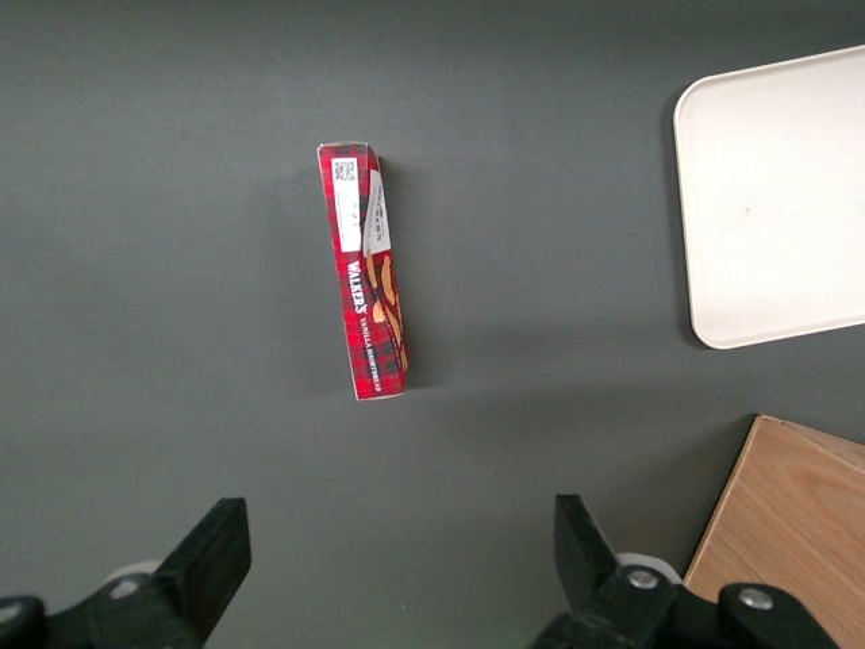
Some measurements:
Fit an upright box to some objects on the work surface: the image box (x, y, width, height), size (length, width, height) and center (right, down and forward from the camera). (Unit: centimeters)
1. red plaid cookie box: [318, 142, 90, 258], [21.0, 4.7, 10.2], [-5.5, -4.9, 47.7] cm

